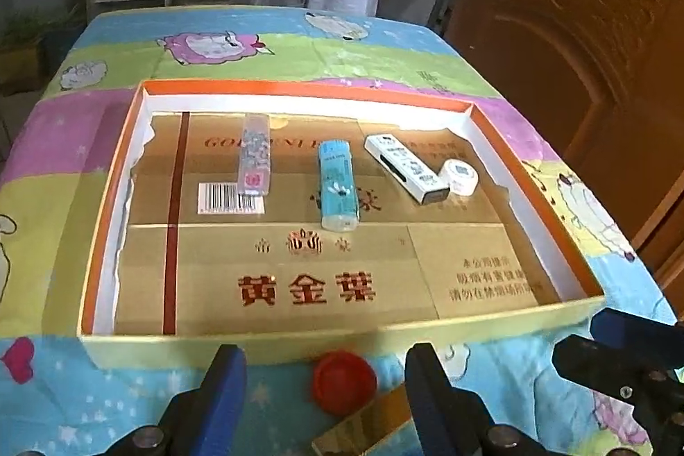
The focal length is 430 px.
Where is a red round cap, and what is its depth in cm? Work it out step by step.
Position in the image: (343, 384)
Opposite edges: (319, 405), (364, 359)
Size in the image = √((364 - 319)² + (405 - 359)²) = 64 px
Real size ≈ 3.1 cm
Distance from the camera = focal length · real size / size in the image = 430 · 3.1 / 64 = 20.8 cm
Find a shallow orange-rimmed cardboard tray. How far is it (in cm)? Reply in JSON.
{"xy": [177, 284], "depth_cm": 21.9}
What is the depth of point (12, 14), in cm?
129.6
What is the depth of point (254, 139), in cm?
28.2
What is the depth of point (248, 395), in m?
0.188
